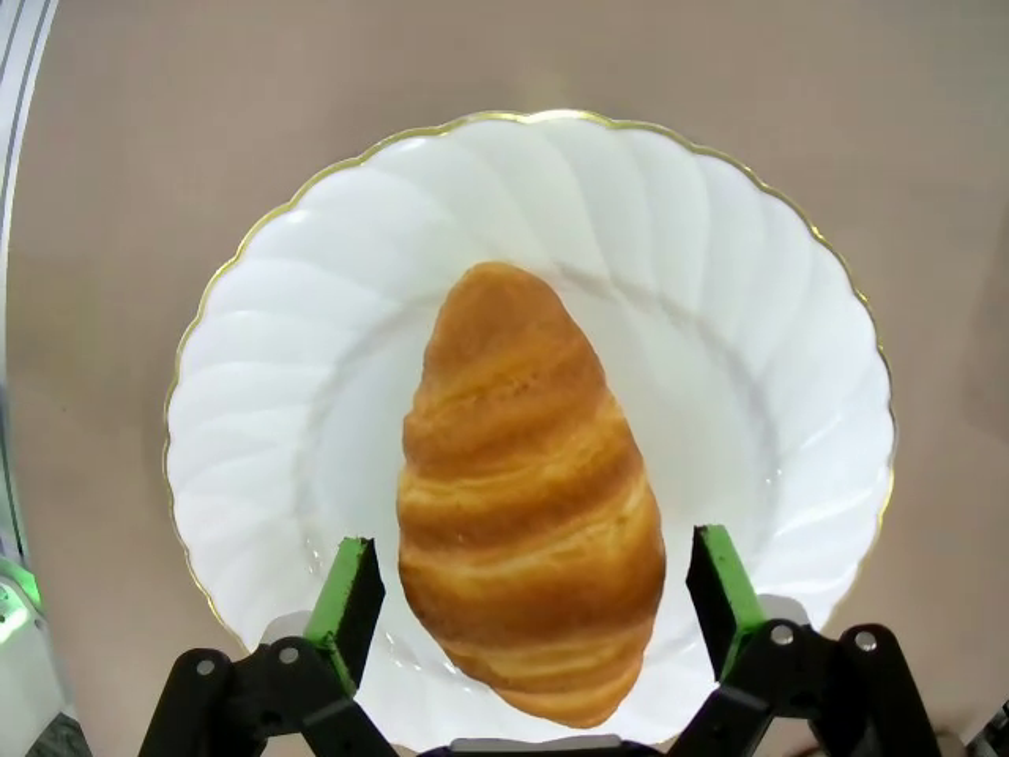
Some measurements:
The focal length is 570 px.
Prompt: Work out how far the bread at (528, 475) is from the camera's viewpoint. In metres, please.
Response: 0.119

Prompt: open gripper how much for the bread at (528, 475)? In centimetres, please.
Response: 6.2

